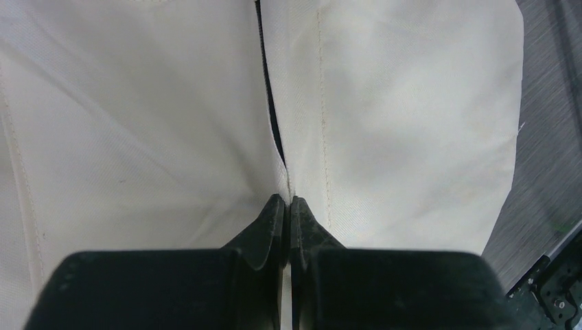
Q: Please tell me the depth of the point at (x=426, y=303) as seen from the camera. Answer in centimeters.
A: 3.0 cm.
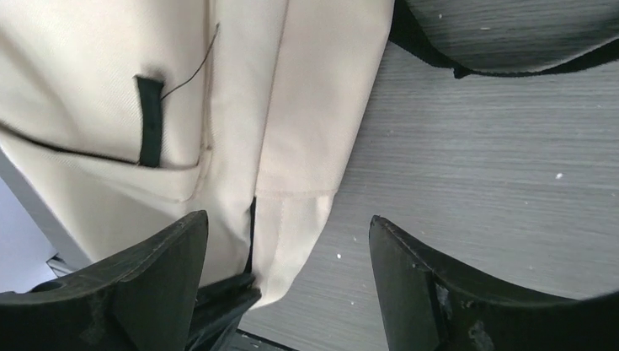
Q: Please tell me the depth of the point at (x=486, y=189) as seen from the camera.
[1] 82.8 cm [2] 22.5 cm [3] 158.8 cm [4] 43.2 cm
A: [2] 22.5 cm
